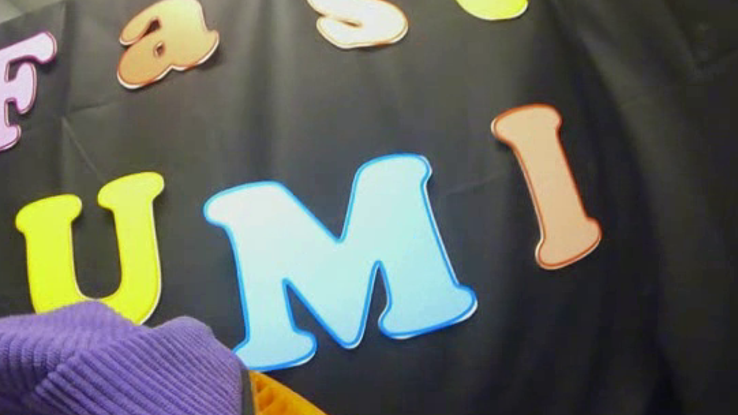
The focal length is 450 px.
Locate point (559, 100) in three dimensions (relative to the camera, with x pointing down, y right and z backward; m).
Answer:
(-0.204, 0.364, -0.729)

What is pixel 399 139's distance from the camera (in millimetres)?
673

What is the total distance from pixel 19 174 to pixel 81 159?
152 millimetres

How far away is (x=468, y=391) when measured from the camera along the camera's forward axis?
1.819 ft

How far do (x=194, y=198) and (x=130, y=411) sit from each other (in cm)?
59.1

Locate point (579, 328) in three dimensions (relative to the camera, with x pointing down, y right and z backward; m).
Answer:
(0.215, 0.350, -0.618)

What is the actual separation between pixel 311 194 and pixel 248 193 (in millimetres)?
94

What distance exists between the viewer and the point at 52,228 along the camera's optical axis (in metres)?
0.61

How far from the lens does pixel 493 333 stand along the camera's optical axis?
1.920 feet

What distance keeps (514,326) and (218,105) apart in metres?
0.62

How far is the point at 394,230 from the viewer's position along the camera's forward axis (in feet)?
2.02

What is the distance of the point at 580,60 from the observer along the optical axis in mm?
767

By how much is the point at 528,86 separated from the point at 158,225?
68.8 cm

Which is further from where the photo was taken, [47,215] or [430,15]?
[430,15]

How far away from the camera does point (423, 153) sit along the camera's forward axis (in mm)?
667

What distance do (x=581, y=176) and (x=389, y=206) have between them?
354mm

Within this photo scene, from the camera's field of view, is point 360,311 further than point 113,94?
No

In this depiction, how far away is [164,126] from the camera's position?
67.8cm

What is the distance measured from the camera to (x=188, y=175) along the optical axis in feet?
2.12

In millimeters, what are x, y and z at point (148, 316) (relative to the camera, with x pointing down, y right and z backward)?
(190, -313, -565)
